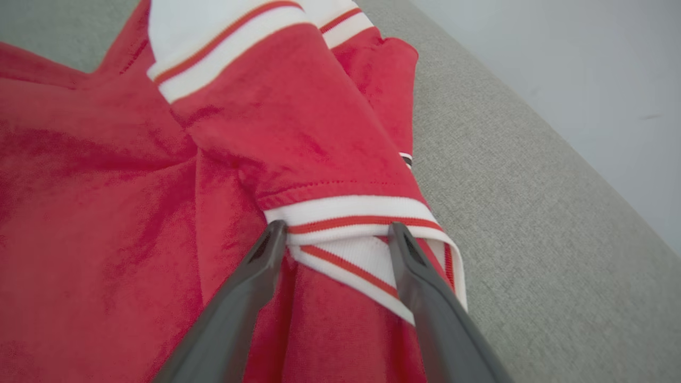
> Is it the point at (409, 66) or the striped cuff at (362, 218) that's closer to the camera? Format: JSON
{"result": "striped cuff at (362, 218)"}
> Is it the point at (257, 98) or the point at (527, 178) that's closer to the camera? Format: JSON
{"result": "point at (257, 98)"}
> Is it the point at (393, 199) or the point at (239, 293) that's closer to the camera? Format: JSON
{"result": "point at (239, 293)"}
